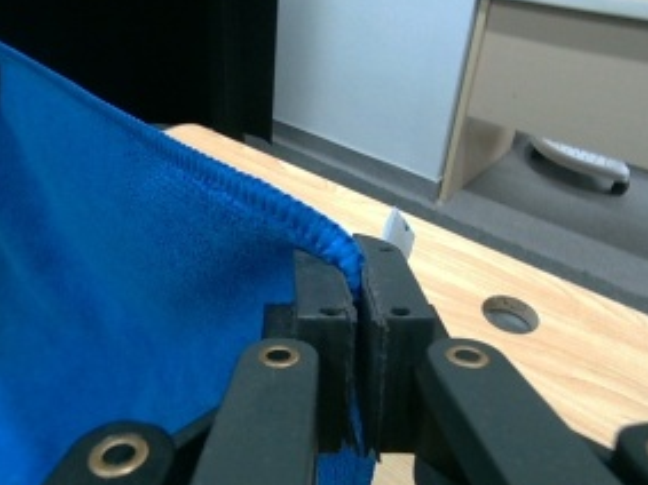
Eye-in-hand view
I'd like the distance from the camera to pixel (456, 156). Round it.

About 168 centimetres.

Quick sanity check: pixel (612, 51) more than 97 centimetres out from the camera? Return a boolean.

True

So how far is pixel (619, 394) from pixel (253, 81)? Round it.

About 154 centimetres.

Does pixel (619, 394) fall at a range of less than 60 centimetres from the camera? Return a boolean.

True

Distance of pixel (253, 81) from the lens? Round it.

About 170 centimetres.

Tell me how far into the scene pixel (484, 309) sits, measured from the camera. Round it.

About 47 centimetres.

